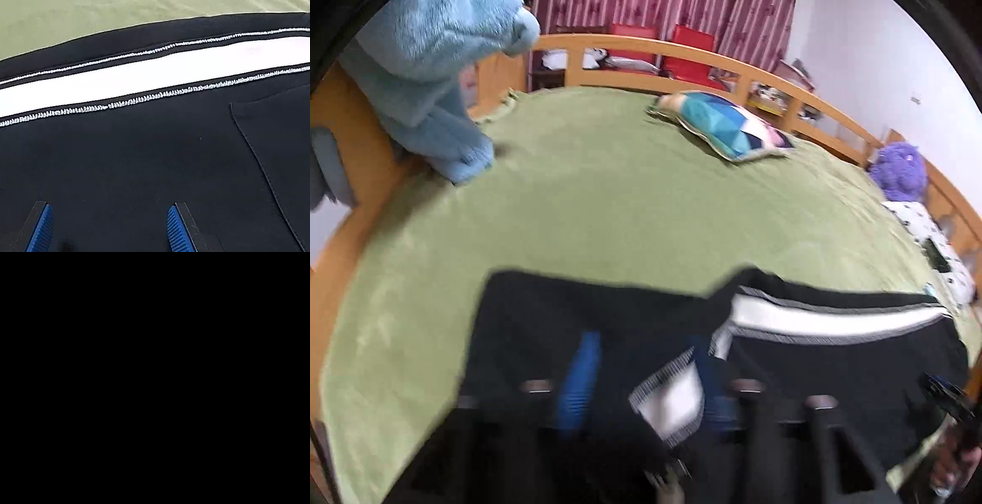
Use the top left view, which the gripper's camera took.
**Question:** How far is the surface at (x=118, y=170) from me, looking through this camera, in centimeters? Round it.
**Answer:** approximately 17 centimeters

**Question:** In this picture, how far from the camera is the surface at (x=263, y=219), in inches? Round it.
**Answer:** approximately 6 inches

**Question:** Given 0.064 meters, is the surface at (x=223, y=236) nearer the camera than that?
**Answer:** no

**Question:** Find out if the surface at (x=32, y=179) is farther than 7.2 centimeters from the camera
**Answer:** yes

